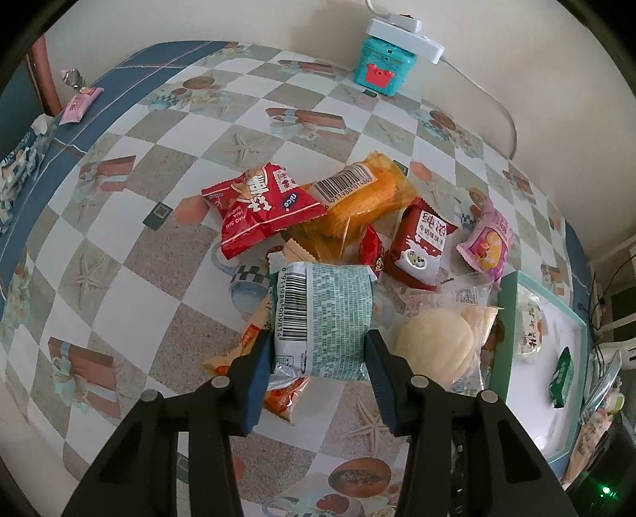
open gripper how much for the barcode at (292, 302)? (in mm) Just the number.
13
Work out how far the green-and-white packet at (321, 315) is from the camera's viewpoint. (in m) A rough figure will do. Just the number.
0.12
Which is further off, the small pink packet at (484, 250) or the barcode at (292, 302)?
small pink packet
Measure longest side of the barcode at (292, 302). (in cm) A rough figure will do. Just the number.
3
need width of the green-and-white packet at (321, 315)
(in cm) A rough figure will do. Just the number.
5
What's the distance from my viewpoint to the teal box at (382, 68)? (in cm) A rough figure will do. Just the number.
26
